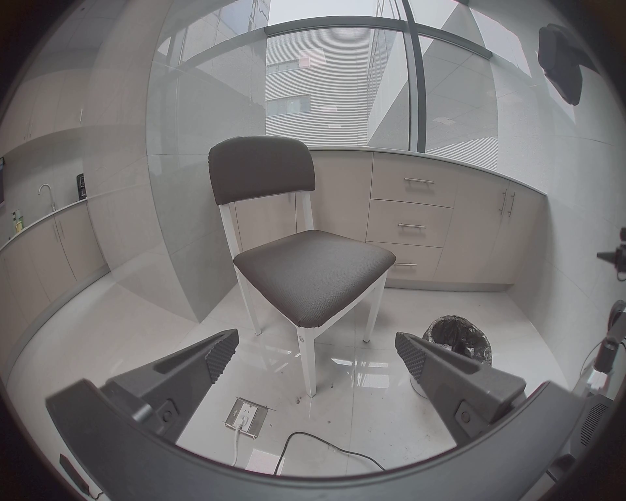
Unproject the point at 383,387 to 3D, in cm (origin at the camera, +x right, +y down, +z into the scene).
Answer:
(26.3, 50.6, 48.6)

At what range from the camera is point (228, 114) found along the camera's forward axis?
741 millimetres

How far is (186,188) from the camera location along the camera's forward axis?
24.02 inches

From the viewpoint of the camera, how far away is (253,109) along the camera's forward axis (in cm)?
95.7

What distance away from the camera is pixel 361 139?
44.18 inches

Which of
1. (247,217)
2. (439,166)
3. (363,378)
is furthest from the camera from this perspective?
(247,217)

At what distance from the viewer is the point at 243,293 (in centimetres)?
60.1

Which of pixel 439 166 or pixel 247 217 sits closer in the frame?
pixel 439 166

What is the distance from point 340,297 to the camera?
322 mm

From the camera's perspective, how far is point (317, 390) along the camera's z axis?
49.8cm

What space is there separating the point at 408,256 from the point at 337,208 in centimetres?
47.9

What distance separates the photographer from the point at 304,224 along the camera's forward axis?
90.4cm

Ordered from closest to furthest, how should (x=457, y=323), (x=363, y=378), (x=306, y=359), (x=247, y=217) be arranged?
(x=306, y=359), (x=457, y=323), (x=363, y=378), (x=247, y=217)

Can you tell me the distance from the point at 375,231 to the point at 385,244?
0.315ft

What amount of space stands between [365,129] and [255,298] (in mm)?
1428

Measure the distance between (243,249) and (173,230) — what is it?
19.70 inches

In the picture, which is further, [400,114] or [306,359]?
[400,114]

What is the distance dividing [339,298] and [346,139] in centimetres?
128.0

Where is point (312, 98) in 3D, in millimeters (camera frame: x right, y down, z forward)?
(-5, -1195, 1033)

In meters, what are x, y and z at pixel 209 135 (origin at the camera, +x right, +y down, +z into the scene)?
(-0.518, -0.579, 0.659)

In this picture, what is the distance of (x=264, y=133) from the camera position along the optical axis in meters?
1.18

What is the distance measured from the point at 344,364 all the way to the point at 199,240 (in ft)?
2.83

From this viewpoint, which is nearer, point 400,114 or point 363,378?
point 363,378
